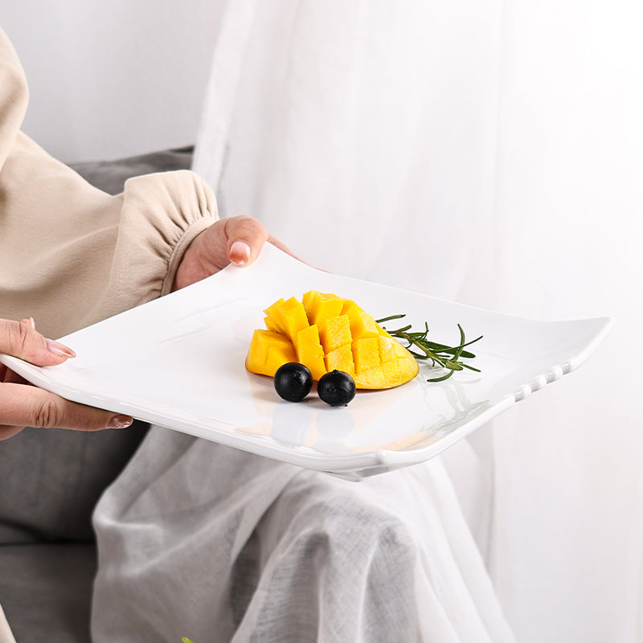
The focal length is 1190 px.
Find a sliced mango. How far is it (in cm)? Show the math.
Position in the image: (329, 341)
Edge pixels: (257, 329), (416, 362)
Apparent span = √((416 - 257)² + (362 - 329)²) = 162 px
Physical span ≈ 8.9 cm
Depth = focal length × physical span / apparent span = 1190 × 8.9 / 162 = 65.4 cm
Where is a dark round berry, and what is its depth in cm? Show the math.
Position in the image: (292, 382)
Edge pixels: (290, 362), (296, 401)
Apparent span = √((296 - 290)² + (401 - 362)²) = 39 px
Physical span ≈ 2.1 cm
Depth = focal length × physical span / apparent span = 1190 × 2.1 / 39 = 64.1 cm
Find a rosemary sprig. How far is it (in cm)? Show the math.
Position in the image: (434, 348)
Edge pixels: (375, 321), (479, 369)
Apparent span = √((479 - 375)² + (369 - 321)²) = 115 px
Physical span ≈ 6.4 cm
Depth = focal length × physical span / apparent span = 1190 × 6.4 / 115 = 66.2 cm
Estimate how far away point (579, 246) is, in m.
0.79
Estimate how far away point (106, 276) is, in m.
0.78
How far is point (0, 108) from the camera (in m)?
0.81
